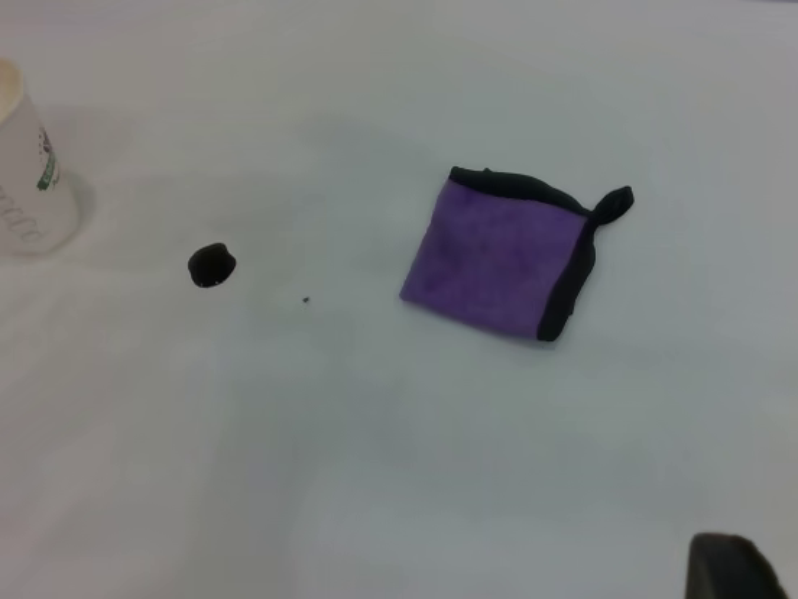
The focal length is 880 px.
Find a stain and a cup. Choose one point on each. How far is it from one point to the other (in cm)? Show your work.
Stain: at (210, 266), depth ≈ 61.0 cm
Cup: at (39, 217), depth ≈ 60.0 cm
Offset across the image ≈ 11.6 cm
Depth offset = 61.0 - 60.0 = 1.0 cm
Straight-line distance = √(offset across the image² + depth offset²) = √(11.6² + 1.0²) = 11.6 cm
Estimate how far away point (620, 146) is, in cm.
64.5
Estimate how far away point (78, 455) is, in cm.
54.1
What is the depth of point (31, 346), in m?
0.58
